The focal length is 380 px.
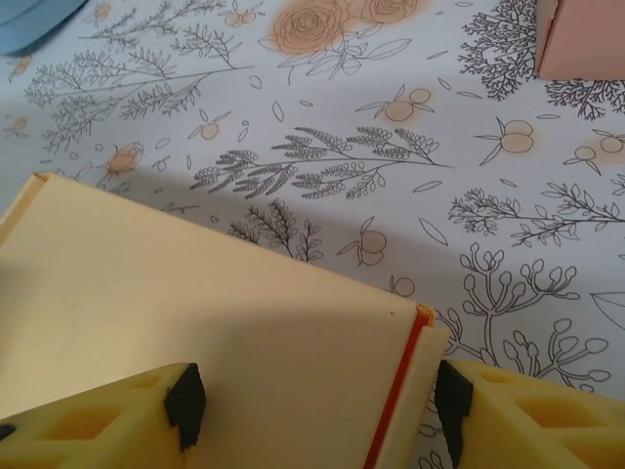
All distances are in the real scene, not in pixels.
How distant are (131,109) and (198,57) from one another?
47 mm

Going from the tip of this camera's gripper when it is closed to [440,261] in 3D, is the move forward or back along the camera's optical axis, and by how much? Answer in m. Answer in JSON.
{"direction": "forward", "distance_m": 0.040}

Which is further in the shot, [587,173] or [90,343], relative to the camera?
[587,173]

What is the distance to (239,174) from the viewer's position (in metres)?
0.170

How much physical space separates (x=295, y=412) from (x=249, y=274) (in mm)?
37

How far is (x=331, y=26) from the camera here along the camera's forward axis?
0.628 feet

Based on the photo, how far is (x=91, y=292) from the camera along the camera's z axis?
0.115 m

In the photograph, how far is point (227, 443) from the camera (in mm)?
91

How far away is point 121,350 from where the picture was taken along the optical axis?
0.348 feet

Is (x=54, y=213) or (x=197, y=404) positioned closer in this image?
(x=197, y=404)

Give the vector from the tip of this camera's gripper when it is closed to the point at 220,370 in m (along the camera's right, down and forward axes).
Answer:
(-0.026, -0.001, 0.004)

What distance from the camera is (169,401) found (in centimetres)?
7.5

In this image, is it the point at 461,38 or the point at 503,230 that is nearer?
the point at 503,230

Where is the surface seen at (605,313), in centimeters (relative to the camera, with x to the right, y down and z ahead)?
(8.8, 2.4, 11.4)

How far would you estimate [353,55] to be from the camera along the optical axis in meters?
0.180

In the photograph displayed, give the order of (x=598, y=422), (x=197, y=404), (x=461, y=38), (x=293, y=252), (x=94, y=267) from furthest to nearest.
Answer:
1. (x=461, y=38)
2. (x=293, y=252)
3. (x=94, y=267)
4. (x=197, y=404)
5. (x=598, y=422)

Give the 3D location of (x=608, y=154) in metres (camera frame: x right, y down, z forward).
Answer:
(0.103, -0.028, 0.132)

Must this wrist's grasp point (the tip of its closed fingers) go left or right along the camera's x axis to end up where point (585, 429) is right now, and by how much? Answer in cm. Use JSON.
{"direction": "right", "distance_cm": 4.1}

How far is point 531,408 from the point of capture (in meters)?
0.071

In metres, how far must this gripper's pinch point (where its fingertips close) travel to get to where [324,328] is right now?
0.012

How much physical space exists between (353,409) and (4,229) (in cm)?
13.4

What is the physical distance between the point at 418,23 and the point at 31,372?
204mm

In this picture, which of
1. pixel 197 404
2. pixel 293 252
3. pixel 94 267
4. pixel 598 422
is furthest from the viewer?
pixel 293 252

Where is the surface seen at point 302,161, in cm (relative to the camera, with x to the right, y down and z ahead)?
(-0.6, -3.1, 16.4)

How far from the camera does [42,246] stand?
0.127 metres

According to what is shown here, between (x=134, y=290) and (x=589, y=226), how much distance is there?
0.146 metres

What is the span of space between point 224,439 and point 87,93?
0.709 feet
